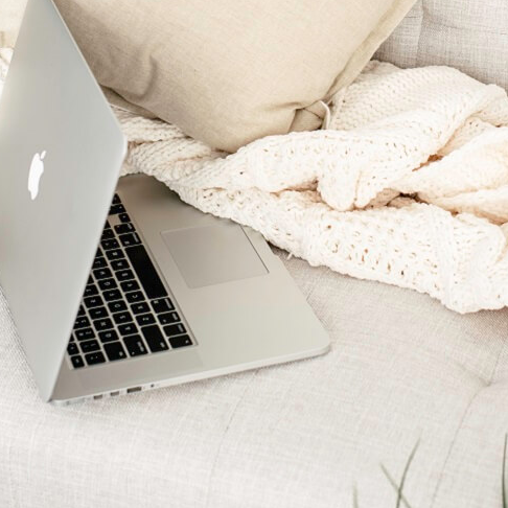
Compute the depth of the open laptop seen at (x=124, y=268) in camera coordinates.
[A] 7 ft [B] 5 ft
B
